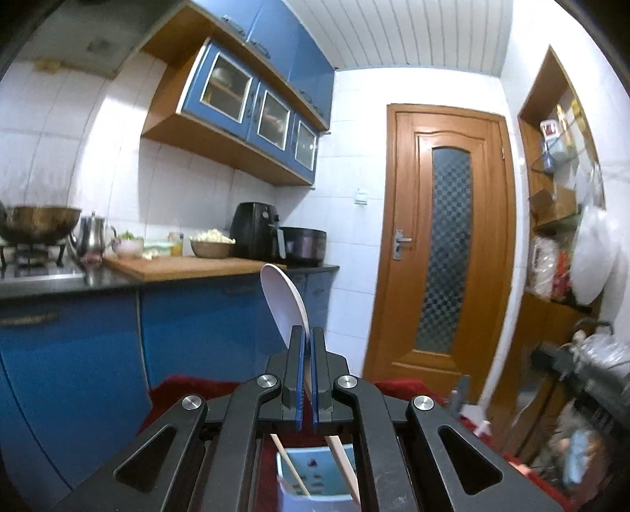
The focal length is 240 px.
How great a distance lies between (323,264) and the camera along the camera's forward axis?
1589 mm

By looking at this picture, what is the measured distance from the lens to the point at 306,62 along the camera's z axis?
1098 millimetres

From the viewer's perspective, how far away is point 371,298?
4.853 ft

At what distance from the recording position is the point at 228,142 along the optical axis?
2.984 feet

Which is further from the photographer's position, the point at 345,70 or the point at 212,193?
the point at 345,70

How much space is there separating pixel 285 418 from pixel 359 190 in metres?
1.553

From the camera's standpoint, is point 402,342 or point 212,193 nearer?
point 212,193

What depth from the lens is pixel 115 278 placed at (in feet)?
1.353

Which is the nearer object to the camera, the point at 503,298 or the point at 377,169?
the point at 503,298

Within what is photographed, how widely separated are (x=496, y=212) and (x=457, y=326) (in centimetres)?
73.9

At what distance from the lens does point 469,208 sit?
3.929 feet

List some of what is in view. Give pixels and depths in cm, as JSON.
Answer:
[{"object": "wooden chopstick", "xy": [289, 465], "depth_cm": 16.7}, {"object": "wooden door", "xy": [445, 252], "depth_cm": 128.1}, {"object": "white spoon", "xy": [284, 301], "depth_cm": 13.2}, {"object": "light-blue utensil holder", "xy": [315, 473], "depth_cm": 18.8}]

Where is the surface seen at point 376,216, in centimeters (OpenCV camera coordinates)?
(41.4, -32.7, 144.4)

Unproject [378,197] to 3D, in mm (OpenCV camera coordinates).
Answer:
(432, -448, 1432)

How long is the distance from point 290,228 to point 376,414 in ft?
4.458

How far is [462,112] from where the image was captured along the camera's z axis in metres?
1.132

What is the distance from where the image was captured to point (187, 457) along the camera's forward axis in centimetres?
4.4

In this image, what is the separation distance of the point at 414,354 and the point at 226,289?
1218 millimetres
